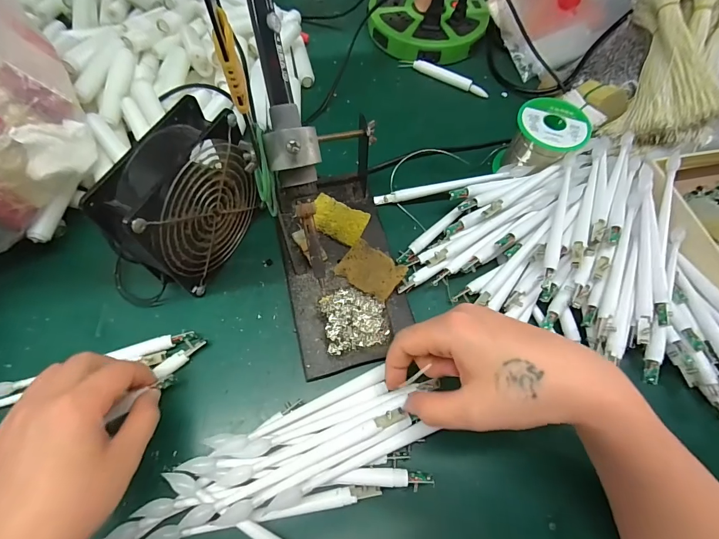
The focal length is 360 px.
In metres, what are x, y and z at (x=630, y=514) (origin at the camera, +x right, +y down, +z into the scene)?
(0.175, 0.158, 0.229)

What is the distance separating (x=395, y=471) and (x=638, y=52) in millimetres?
502

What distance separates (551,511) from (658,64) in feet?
1.45

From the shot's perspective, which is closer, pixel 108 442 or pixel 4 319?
pixel 108 442

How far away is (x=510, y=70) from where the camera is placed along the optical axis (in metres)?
0.46

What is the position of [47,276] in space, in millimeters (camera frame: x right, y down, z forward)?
(-278, 6, 316)

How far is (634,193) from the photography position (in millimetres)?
326

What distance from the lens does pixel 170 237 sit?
25.2cm

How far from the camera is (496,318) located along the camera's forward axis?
0.22 metres

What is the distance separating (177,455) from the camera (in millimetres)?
266

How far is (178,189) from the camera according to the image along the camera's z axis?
9.51 inches

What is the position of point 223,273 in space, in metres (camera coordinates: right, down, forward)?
(-0.128, 0.004, 0.333)

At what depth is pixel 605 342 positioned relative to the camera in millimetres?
284

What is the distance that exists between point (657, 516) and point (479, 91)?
42.9 centimetres

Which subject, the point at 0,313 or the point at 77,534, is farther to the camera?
the point at 0,313

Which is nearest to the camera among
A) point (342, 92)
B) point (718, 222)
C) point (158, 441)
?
point (158, 441)

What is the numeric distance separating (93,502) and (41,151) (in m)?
0.26

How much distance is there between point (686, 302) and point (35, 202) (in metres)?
0.56

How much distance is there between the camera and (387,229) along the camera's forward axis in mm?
358

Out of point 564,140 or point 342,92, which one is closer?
point 564,140

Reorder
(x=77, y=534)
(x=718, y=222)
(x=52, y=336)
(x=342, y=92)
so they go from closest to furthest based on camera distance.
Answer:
(x=77, y=534)
(x=52, y=336)
(x=718, y=222)
(x=342, y=92)

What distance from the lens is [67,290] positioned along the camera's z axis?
0.31 metres

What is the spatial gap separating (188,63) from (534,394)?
0.46 m
